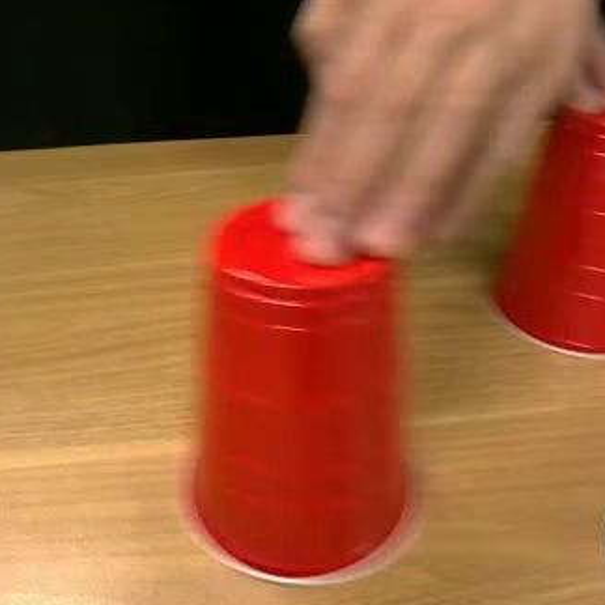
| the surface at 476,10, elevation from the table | 0.17 m. |
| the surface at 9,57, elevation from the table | 0.06 m. |
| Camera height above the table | 0.23 m. |
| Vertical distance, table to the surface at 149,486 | 0.00 m. |
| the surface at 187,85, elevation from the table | 0.04 m. |
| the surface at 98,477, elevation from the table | 0.00 m. |
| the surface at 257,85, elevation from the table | 0.03 m. |
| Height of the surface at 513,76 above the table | 0.15 m. |
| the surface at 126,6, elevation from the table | 0.10 m. |
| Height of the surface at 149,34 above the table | 0.08 m. |
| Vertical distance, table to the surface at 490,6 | 0.17 m. |
